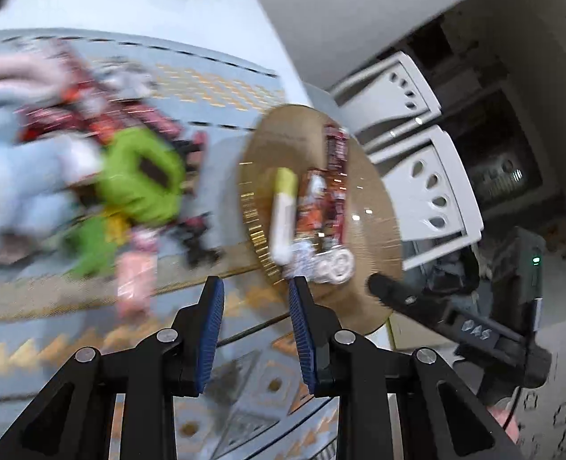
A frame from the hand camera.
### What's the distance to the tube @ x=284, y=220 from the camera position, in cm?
30.5 centimeters

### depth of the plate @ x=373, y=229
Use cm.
38.2 centimeters

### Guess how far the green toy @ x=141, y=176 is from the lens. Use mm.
168 millimeters

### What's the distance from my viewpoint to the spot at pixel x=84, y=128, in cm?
15.4 centimeters

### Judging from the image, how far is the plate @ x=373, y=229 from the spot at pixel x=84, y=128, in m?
0.367 meters

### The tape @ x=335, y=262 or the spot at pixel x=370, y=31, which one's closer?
The tape @ x=335, y=262

